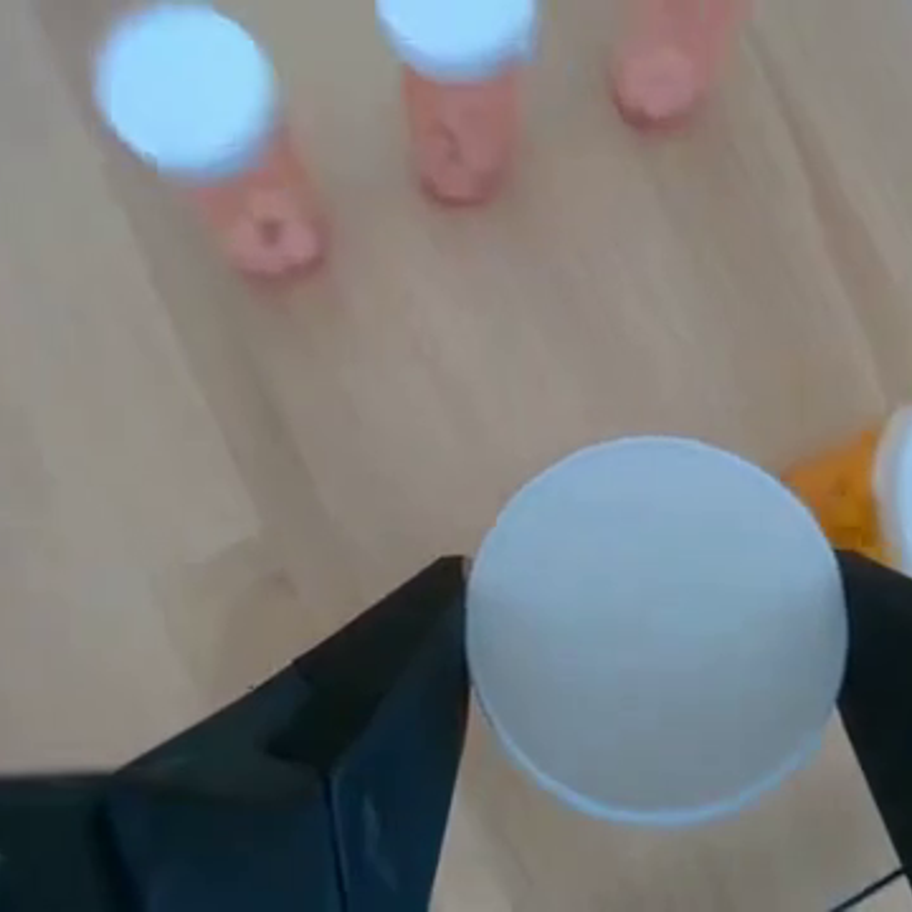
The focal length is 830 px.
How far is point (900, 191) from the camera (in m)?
0.210
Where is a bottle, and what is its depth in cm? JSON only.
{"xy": [186, 84], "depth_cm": 13.1}
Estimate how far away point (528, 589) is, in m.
0.095
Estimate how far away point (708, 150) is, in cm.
20.7
